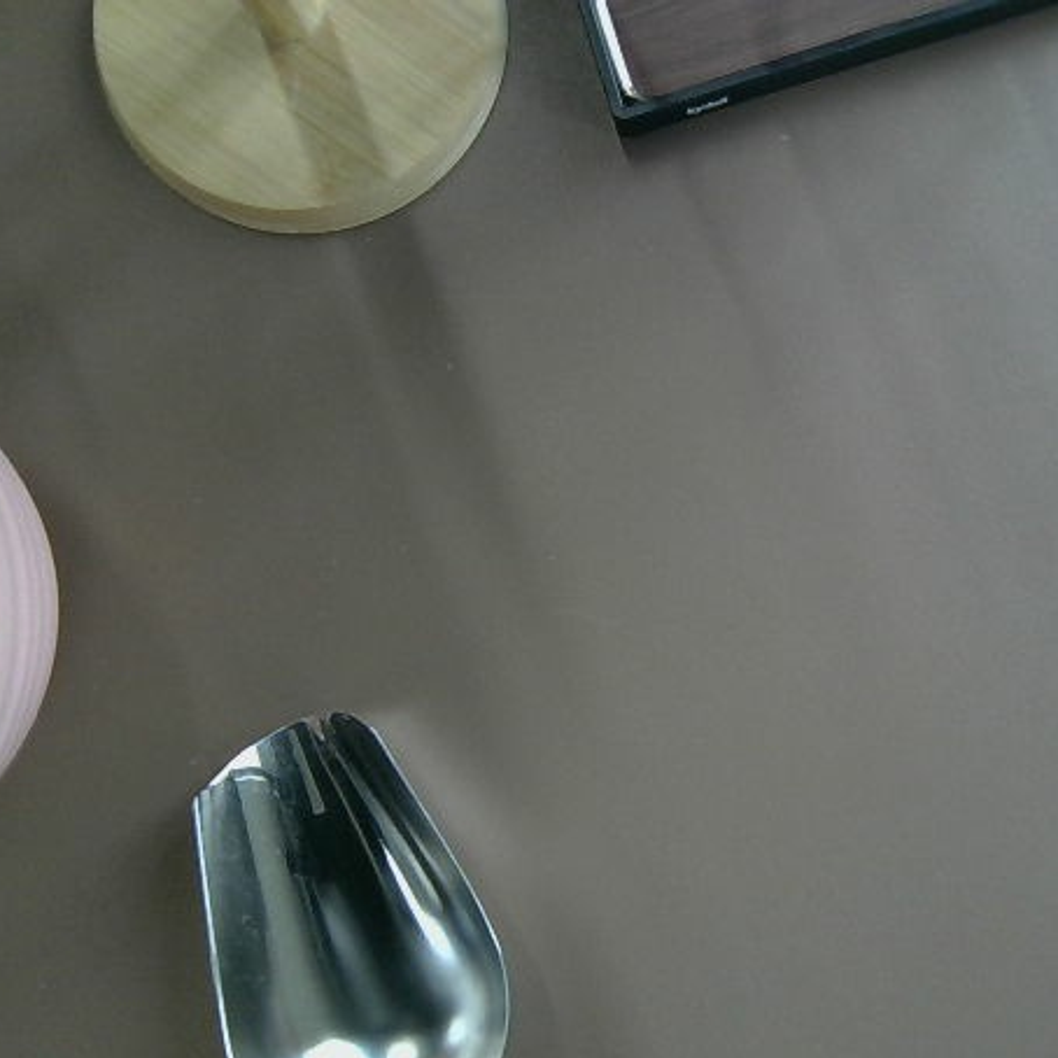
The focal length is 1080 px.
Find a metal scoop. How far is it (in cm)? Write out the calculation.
Pixel: (357, 968)
Opposite edges: (210, 947), (479, 902)
Size in pixels = √((479 − 210)² + (947 − 902)²) = 273 px
True size ≈ 9.3 cm
Depth = focal length × true size / size in pixels = 1080 × 9.3 / 273 = 36.8 cm
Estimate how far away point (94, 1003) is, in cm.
39.1
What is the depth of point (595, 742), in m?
0.390
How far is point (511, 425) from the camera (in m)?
0.393
